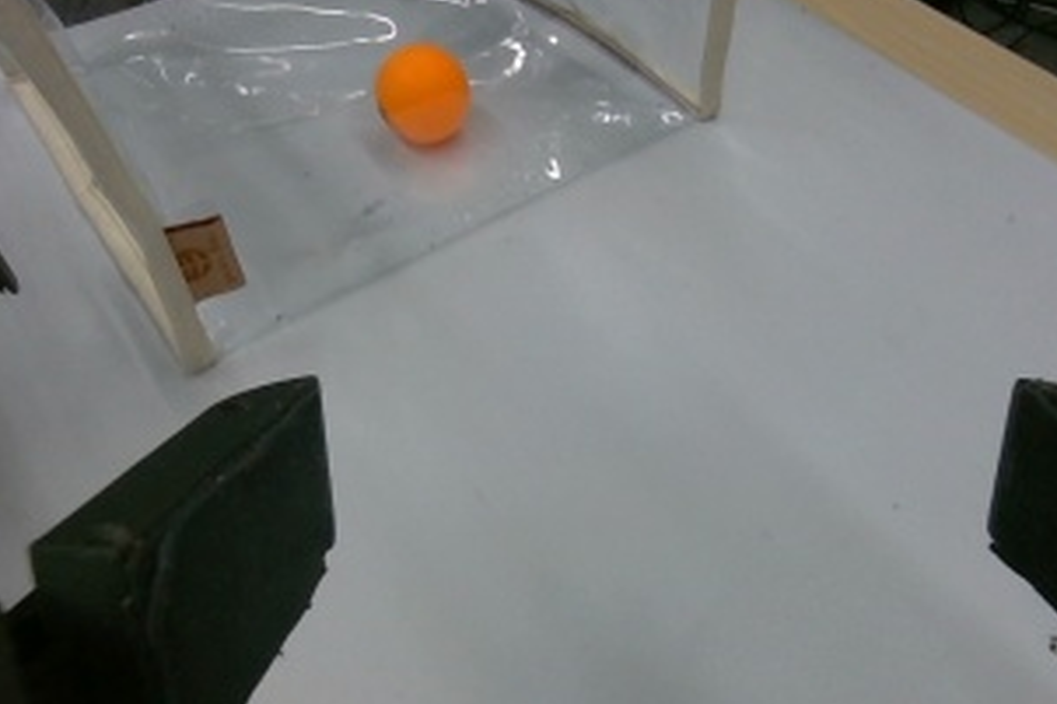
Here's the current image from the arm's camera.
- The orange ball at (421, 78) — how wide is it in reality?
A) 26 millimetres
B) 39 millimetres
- B) 39 millimetres
